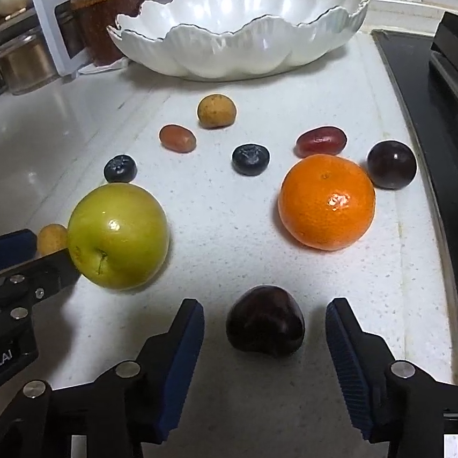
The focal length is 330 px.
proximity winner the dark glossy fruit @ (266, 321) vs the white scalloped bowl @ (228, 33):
dark glossy fruit
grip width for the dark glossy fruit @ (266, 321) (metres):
0.028
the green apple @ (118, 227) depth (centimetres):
12.3
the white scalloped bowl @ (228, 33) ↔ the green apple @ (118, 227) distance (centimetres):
17.4
